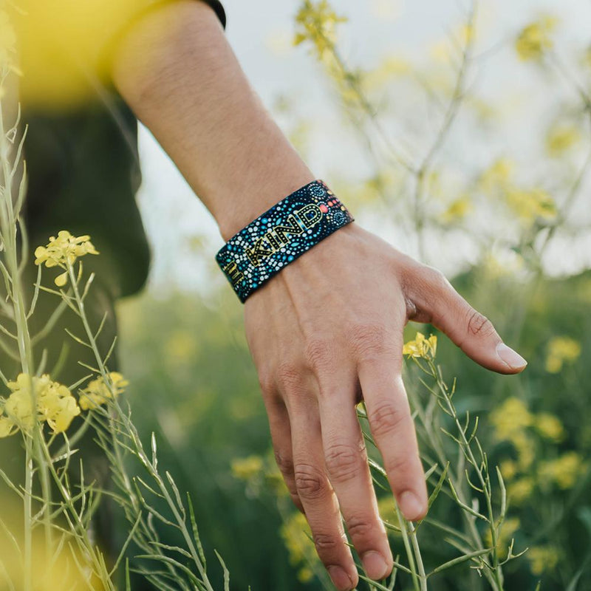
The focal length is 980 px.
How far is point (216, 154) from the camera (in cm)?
48.6
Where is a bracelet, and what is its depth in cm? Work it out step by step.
Position in the image: (281, 236)
Edges: (226, 276), (335, 196)
Apparent span = √((335 - 226)² + (276 - 196)²) = 135 px
True span ≈ 6.6 cm
Distance from the camera = focal length · true span / apparent span = 980 · 6.6 / 135 = 47.9 cm
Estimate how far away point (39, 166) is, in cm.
55.1
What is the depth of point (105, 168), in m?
0.606
